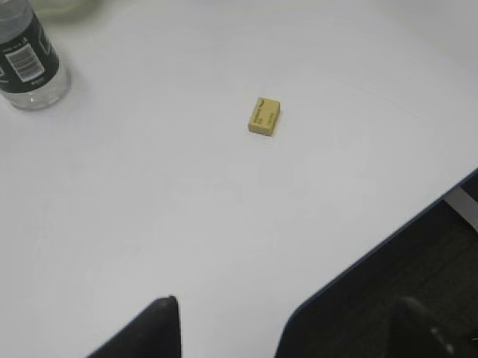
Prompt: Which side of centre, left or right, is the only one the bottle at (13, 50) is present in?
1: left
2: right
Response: 1

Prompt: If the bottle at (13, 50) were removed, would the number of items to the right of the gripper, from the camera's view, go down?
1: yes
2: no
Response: 2

